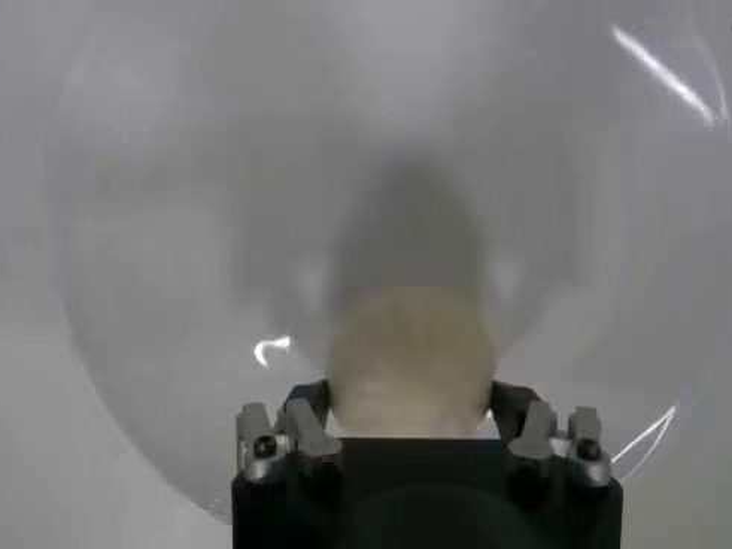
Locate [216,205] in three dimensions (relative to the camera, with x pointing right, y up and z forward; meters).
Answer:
(-0.071, 0.033, 0.239)

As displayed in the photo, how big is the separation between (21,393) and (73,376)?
0.026 metres

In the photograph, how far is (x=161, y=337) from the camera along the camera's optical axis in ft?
0.788

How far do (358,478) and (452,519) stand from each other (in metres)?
0.032

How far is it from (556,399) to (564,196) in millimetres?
105

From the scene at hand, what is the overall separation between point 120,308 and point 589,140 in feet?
0.789

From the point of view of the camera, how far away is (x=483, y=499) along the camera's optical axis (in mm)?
135

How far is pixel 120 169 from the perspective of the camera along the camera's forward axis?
226 millimetres

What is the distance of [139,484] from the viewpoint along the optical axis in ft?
0.819

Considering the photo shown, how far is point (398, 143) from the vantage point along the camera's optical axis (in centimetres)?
24.1

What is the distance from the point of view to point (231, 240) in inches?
9.48

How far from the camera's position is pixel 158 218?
0.235 meters

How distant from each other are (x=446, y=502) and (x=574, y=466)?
0.044 m

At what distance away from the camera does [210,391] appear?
0.245 m

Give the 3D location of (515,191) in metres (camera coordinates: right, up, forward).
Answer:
(0.075, 0.041, 0.245)

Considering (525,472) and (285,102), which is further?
(285,102)

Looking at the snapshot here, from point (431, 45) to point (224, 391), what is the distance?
7.69 inches

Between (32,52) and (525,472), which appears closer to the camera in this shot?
(525,472)

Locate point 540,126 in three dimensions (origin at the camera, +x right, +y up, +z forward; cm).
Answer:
(8.6, 7.3, 24.1)

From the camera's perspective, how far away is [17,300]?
9.55 inches

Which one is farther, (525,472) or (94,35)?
(94,35)
